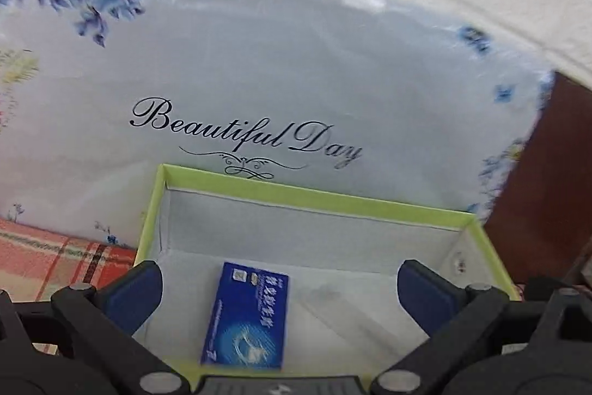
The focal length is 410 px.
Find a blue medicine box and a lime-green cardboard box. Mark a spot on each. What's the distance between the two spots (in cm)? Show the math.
Blue medicine box: pixel (249, 312), depth ≈ 29.5 cm
Lime-green cardboard box: pixel (340, 248), depth ≈ 35.3 cm
Gap in the image plane ≈ 8.6 cm
Depth gap = 35.3 − 29.5 = 5.8 cm
Distance = √(gap in the image plane² + depth gap²) = √(8.6² + 5.8²) = 10.4 cm
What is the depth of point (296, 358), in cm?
28.8
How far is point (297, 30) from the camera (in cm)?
25.9
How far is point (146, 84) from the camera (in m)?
0.269
